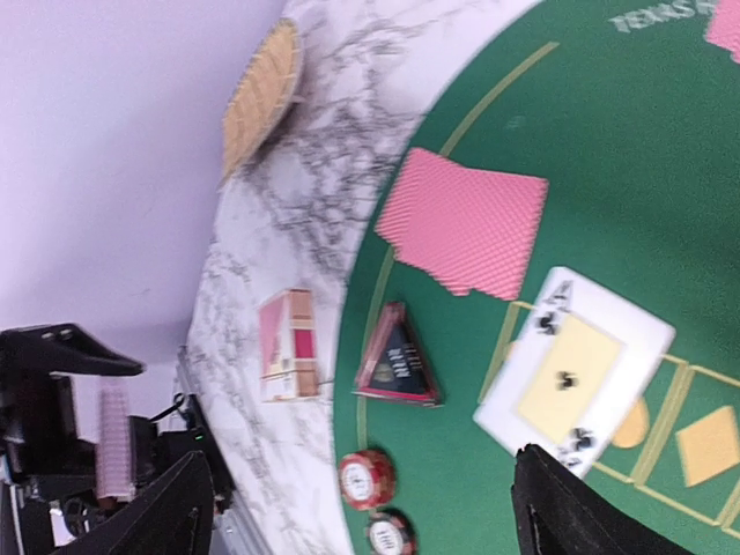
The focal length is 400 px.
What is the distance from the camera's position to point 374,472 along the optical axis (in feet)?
0.75

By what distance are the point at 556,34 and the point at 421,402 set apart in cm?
22.2

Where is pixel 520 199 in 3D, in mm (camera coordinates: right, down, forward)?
(81, -38, 188)

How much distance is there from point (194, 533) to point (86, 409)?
2.496 feet

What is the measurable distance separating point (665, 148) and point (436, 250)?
137mm

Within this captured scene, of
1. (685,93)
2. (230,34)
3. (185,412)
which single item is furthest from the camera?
(185,412)

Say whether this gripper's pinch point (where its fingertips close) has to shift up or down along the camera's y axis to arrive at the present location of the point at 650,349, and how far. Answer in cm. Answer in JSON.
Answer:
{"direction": "up", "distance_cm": 2.1}

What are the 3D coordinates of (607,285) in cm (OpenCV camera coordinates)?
(10.7, 0.4, 14.9)

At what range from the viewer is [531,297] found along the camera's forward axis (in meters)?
0.18

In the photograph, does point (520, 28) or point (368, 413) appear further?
point (368, 413)

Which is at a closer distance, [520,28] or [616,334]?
[616,334]

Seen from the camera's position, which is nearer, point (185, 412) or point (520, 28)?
point (520, 28)

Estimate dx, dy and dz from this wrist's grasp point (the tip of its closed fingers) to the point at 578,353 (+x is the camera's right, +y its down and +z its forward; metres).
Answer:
(0.095, -0.017, 0.062)

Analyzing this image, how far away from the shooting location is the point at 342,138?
0.33 m

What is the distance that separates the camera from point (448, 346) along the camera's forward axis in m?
0.21

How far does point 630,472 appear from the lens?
4.98 inches

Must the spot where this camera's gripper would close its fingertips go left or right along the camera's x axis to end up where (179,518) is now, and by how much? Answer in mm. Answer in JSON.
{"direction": "left", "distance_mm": 42}

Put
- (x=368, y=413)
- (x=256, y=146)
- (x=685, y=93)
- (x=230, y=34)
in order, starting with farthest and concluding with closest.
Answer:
(x=230, y=34)
(x=256, y=146)
(x=368, y=413)
(x=685, y=93)

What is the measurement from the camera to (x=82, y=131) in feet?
1.45

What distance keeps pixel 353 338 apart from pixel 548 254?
0.499 feet

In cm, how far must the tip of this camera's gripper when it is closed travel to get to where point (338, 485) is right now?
21.3

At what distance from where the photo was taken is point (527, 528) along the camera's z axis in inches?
3.18

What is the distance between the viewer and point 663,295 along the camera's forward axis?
0.13 meters

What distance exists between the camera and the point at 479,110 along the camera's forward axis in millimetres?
215

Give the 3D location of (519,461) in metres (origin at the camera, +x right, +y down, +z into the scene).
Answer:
(0.042, 0.050, 0.092)

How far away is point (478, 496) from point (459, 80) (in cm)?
24.6

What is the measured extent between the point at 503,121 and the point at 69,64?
21.80 inches
